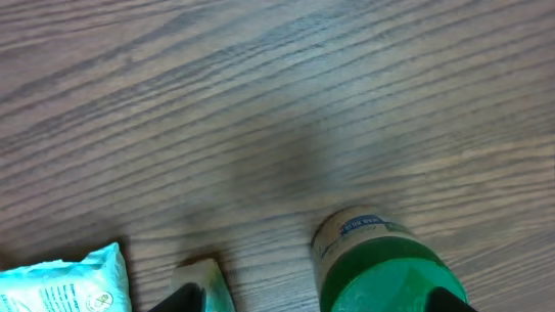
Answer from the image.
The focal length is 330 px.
[request] To make the green-lidded jar at (x=380, y=271)'s bounding box enclose the teal packet at (x=64, y=298) as well, do you extend it on the right or left side?
[reply] left
[request] If the green-lidded jar at (x=380, y=271) stays put and the teal packet at (x=64, y=298) is nudged sideways toward it, is the teal packet at (x=64, y=298) nudged left or right?
[reply] right
